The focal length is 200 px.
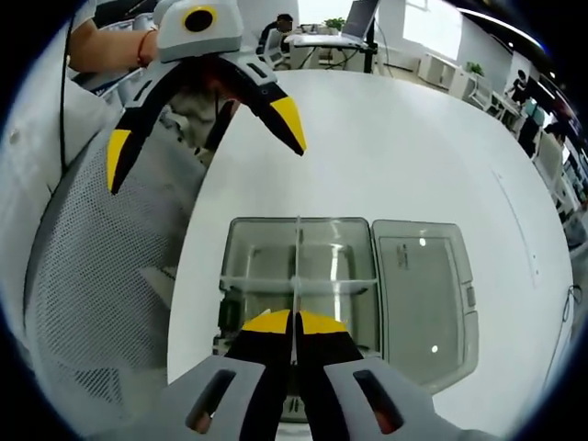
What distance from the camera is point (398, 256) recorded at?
0.510 ft

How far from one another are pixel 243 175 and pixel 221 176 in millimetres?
34

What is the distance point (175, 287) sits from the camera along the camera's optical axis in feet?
0.58

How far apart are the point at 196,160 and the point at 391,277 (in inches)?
11.58

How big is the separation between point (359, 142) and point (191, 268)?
29.4 centimetres

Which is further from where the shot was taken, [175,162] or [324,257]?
[175,162]

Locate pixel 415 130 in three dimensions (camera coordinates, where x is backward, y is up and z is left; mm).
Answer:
(-303, 191, -244)

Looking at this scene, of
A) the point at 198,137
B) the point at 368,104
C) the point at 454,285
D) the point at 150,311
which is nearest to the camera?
the point at 454,285

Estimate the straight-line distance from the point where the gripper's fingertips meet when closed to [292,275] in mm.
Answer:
57

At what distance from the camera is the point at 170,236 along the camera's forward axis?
0.700 ft

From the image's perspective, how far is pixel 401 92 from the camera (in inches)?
16.29

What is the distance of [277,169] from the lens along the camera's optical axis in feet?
0.83

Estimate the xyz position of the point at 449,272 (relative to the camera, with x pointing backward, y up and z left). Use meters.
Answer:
(-0.145, -0.048, -0.156)

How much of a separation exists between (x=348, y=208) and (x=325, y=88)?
0.38m

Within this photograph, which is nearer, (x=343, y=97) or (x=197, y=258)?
(x=197, y=258)

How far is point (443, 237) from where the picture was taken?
0.531 feet

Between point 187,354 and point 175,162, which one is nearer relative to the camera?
point 187,354

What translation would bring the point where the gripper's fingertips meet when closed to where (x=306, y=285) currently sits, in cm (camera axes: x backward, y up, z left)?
(-1.3, 1.7, -0.5)

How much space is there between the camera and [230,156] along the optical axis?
278 millimetres

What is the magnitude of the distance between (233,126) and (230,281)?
12.16 inches

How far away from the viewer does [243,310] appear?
0.16 metres

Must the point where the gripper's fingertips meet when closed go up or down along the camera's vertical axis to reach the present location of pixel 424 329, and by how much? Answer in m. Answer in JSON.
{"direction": "down", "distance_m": 0.030}

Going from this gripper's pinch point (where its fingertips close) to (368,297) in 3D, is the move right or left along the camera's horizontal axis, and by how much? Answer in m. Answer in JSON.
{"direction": "right", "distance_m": 0.055}

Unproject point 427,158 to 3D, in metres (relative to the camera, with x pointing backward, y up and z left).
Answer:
(-0.258, 0.112, -0.224)

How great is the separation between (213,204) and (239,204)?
36mm

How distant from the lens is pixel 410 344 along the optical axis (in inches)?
4.66

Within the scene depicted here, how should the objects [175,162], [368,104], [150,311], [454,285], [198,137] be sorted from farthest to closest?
1. [198,137]
2. [368,104]
3. [175,162]
4. [150,311]
5. [454,285]
